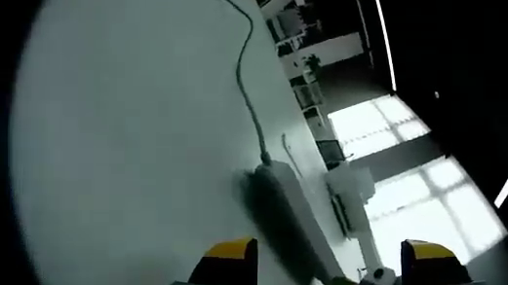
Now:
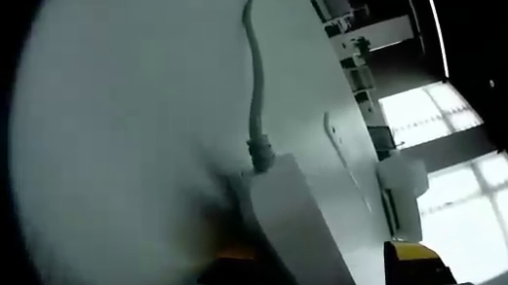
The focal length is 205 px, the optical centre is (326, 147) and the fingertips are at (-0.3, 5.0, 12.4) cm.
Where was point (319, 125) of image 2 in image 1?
[279, 143]
